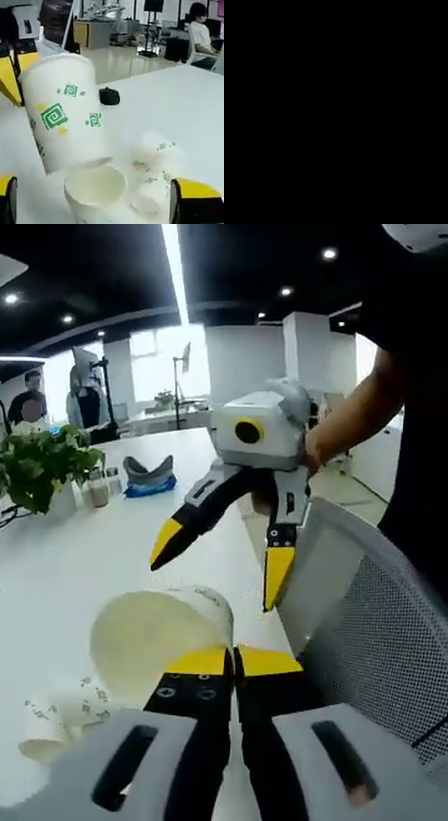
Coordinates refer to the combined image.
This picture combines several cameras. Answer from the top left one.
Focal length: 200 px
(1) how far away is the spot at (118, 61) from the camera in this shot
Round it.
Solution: Roughly 3.87 meters from the viewpoint.
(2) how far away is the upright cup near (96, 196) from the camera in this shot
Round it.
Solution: Roughly 0.21 meters from the viewpoint.
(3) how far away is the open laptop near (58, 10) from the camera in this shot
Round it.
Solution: Roughly 0.56 meters from the viewpoint.
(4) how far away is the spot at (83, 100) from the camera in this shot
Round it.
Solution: Roughly 0.14 meters from the viewpoint.
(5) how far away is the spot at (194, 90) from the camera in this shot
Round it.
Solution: Roughly 0.78 meters from the viewpoint.
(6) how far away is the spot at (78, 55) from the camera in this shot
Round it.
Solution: Roughly 0.15 meters from the viewpoint.
